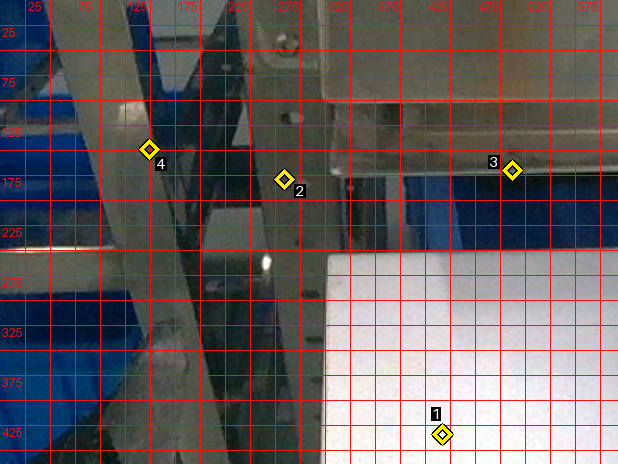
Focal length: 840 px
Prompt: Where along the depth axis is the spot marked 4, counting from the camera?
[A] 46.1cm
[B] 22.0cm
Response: [A] 46.1cm

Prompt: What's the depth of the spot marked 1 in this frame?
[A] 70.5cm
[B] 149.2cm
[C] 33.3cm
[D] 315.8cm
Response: [C] 33.3cm

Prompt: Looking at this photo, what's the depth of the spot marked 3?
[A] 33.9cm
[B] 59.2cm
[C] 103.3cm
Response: [A] 33.9cm

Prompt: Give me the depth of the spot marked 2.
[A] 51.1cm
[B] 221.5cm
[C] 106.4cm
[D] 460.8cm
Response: [A] 51.1cm

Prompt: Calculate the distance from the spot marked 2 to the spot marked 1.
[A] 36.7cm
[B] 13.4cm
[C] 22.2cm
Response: [C] 22.2cm

